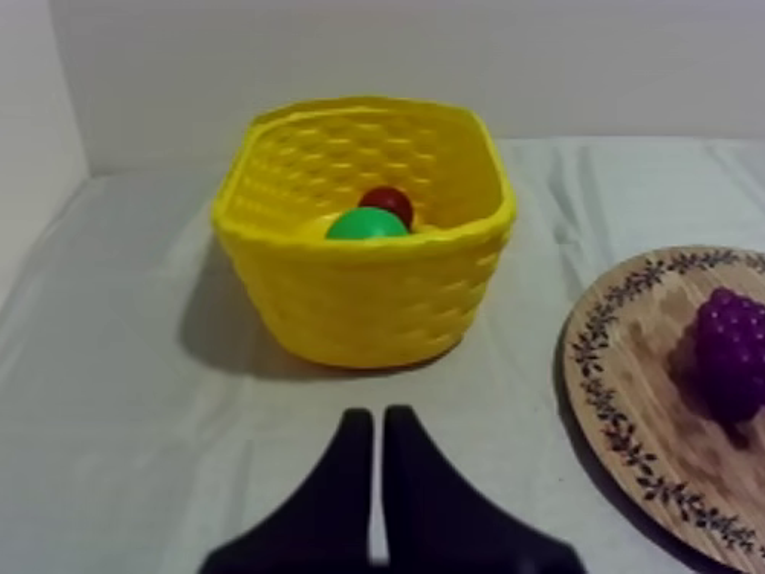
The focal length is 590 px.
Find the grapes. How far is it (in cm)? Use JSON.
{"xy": [741, 354], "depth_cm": 30.0}
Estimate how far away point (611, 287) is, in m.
0.415
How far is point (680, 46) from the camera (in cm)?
59.8
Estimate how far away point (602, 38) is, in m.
0.607
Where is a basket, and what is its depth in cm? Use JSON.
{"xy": [362, 290], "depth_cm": 35.4}
